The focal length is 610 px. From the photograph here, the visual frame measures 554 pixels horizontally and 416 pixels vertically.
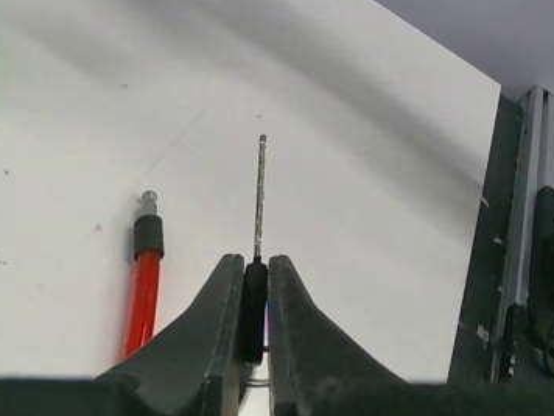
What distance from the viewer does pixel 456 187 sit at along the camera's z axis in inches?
21.28

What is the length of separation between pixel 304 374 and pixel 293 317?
24 millimetres

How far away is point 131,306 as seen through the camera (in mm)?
332

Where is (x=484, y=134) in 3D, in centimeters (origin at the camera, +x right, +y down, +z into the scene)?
(21.3, -7.5, 62.2)

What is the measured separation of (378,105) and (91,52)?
0.869 ft

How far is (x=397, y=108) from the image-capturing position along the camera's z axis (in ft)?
1.902

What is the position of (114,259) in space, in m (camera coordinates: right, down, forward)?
(-0.093, 0.029, 0.346)

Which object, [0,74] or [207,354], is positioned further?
[0,74]

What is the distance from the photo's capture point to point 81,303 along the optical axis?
0.321 metres

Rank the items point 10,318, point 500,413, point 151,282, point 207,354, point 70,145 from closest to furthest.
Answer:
point 500,413, point 207,354, point 10,318, point 151,282, point 70,145

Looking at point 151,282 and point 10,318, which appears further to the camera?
point 151,282

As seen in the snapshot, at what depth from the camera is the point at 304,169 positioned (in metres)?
0.465

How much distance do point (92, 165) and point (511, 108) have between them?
1.759 ft

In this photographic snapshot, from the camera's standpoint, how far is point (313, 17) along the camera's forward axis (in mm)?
613

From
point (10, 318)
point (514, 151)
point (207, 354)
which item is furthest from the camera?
point (514, 151)

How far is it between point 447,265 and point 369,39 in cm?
28.0

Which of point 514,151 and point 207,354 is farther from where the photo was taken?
point 514,151

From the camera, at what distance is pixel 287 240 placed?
0.413 meters

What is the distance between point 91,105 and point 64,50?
55 millimetres

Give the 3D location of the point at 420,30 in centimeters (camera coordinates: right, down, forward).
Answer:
(18.2, -22.5, 76.2)

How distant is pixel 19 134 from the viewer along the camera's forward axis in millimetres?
368

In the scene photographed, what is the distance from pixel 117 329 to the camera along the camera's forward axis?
0.321 meters

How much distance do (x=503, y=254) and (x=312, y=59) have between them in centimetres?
24.7
